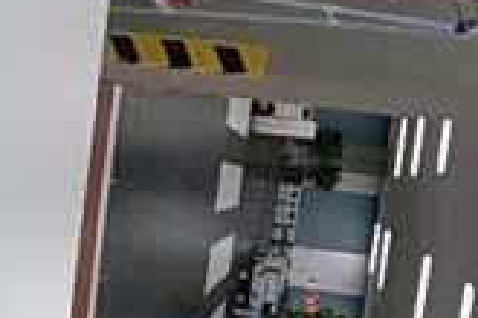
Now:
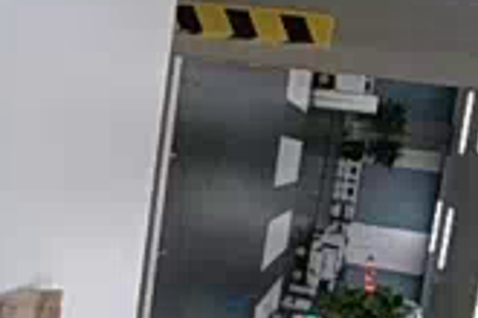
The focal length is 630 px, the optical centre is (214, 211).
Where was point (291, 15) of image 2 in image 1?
[224, 47]
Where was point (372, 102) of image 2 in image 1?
[310, 128]
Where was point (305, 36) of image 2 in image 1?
[239, 66]
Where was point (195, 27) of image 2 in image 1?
[133, 56]
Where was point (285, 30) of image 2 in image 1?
[219, 60]
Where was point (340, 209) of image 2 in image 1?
[282, 233]
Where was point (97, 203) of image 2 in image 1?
[27, 228]
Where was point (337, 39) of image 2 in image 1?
[269, 69]
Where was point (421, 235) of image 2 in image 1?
[361, 257]
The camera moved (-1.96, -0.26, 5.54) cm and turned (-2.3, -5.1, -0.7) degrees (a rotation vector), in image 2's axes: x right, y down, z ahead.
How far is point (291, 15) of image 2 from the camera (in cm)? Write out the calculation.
Match in image 1: (224, 47)
Lens distortion: small
Without the rotation = (224, 47) rotated by (2.3, 5.1, 0.7) degrees = (283, 19)
Shift in x = 283 - 291 = -8 px, too small to triangulate
Depth ≈ 204.0 cm
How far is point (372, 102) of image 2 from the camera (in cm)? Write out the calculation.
Match in image 1: (310, 128)
Lens distortion: small
Without the rotation = (310, 128) rotated by (2.3, 5.1, 0.7) degrees = (370, 102)
Shift in x = 370 - 372 = -2 px, too small to triangulate
Depth ≈ 893.9 cm
